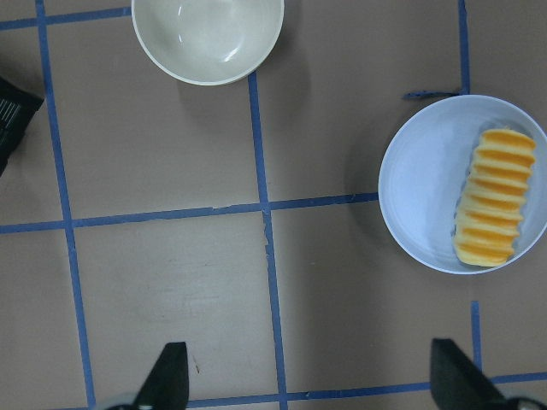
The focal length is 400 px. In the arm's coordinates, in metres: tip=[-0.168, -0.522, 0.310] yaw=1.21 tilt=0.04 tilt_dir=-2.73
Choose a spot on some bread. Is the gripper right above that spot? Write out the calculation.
Bread: pixel (496, 209)
Spot straight below the gripper: (293, 232)
Error right in the picture ≈ 0.223 m
Error up in the picture ≈ 0.029 m
Picture right, in the arm's axes = (cos(yaw), sin(yaw)) = (cos(1.21), sin(1.21)) = (0.353, 0.936)
Picture up, in the arm's axes = (-sin(yaw), cos(yaw)) = (-0.936, 0.353)
Move = error right · picture right + error up · picture up = 0.223 · (0.353, 0.936) + 0.029 · (-0.936, 0.353) = (0.052, 0.219) m
Goal = tip + move = (-0.168, -0.522) + (0.052, 0.219) = (-0.116, -0.303) m
Length of the move = √(0.052² + 0.219²) = 0.225 m
Lined up (within 0.02 m)? 0.225 ≥ 0.02, so no
